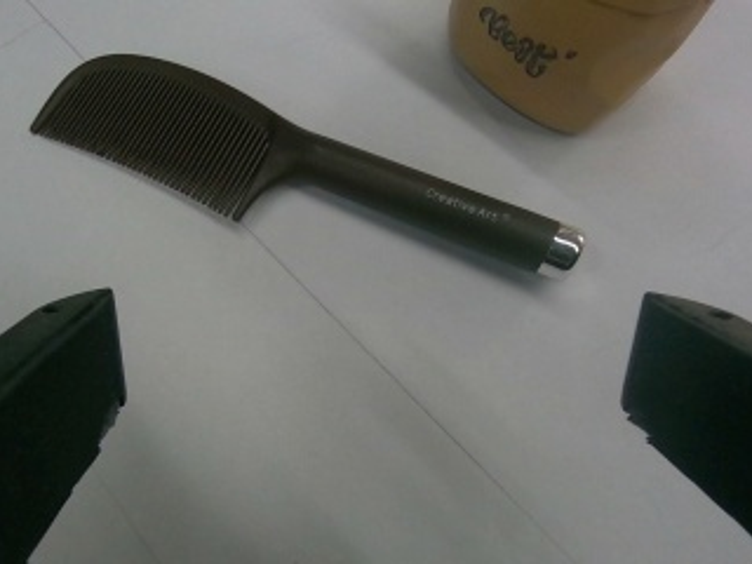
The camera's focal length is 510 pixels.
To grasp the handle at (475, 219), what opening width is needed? 1.8cm
